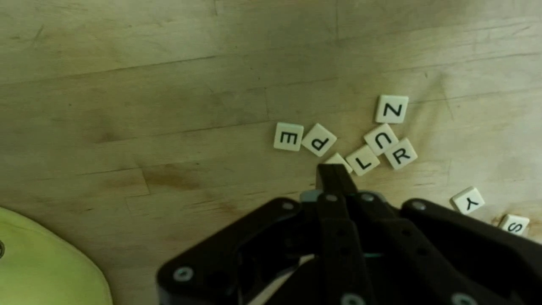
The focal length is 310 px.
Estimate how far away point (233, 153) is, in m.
0.224
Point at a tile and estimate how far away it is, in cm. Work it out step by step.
Pixel: (319, 140)
Opposite edges: (310, 151), (327, 130)
Apparent size = √((327 - 310)² + (151 - 130)²) = 27 px
Physical size ≈ 1.9 cm
Depth = focal length · physical size / apparent size = 310 · 1.9 / 27 = 21.8 cm
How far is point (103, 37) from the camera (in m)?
0.190
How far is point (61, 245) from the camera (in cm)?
24.4
